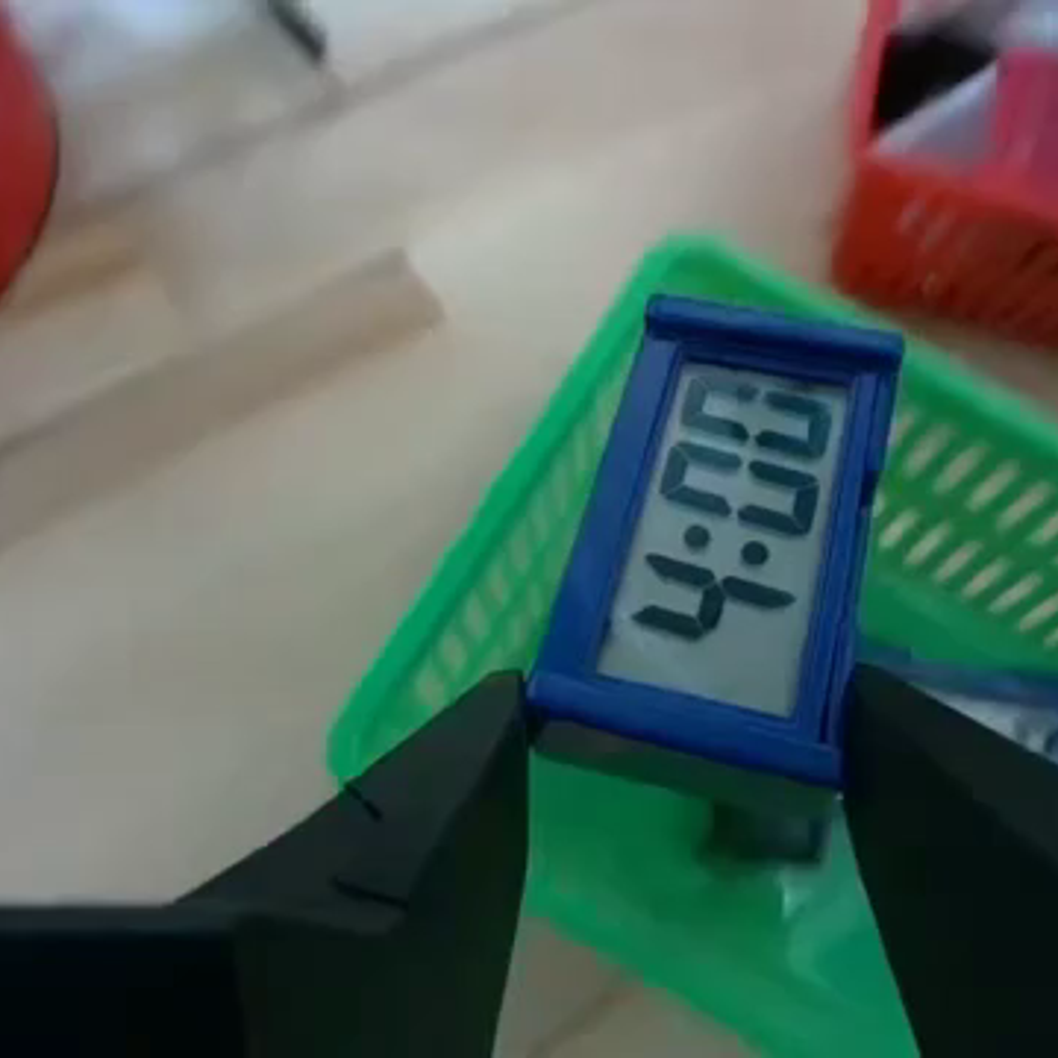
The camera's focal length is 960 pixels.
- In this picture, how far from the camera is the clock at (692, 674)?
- 105 mm
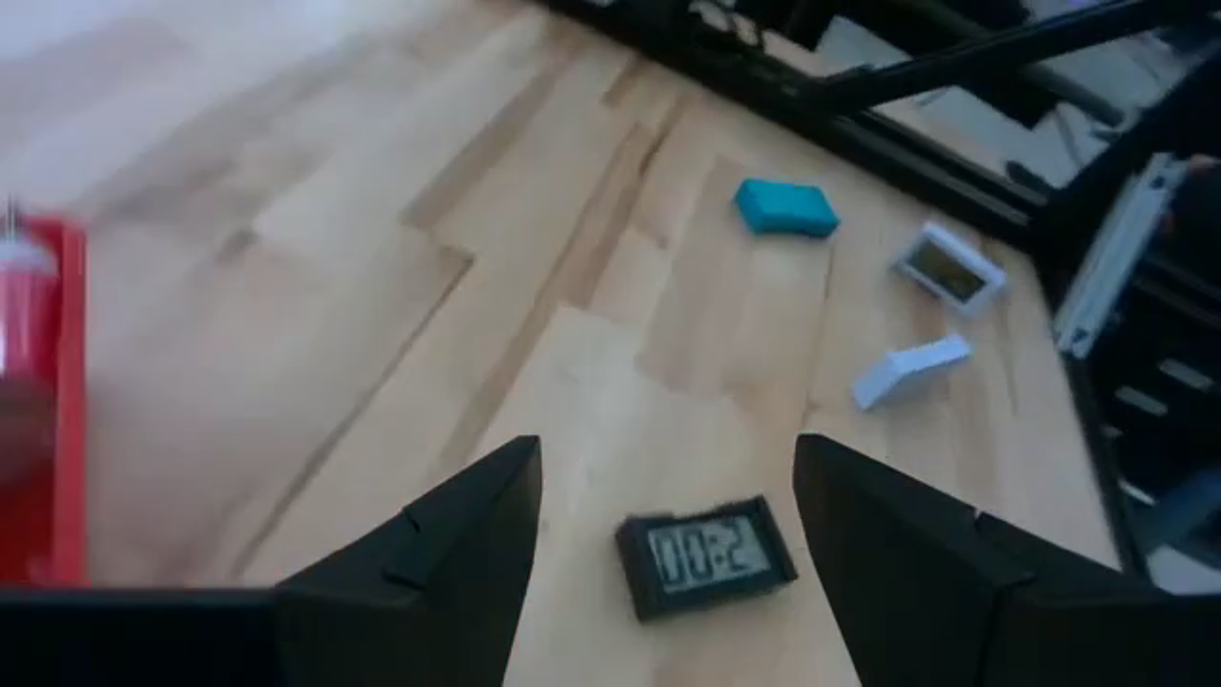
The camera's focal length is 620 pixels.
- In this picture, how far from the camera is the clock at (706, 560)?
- 225 mm
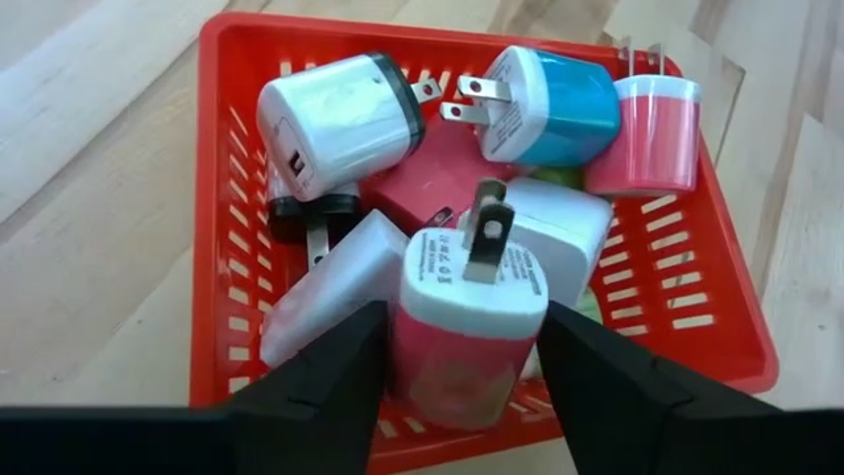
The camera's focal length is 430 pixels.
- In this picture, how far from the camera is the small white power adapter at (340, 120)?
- 99 mm
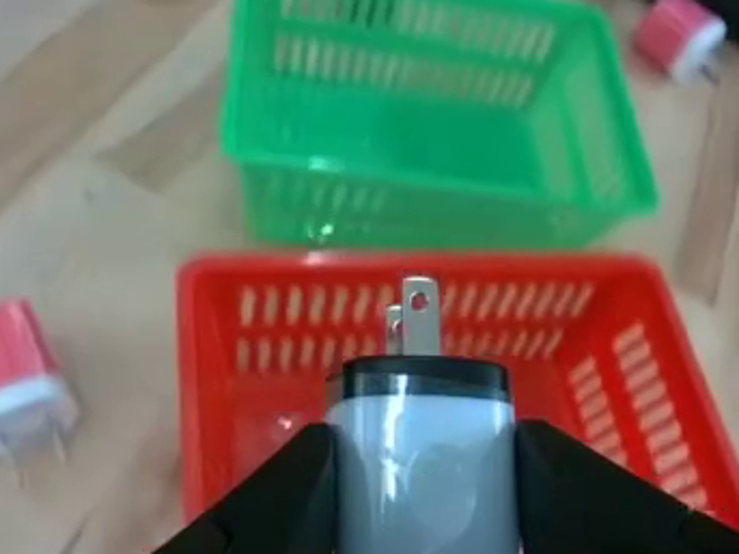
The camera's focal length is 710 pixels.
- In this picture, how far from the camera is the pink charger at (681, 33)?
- 360 mm
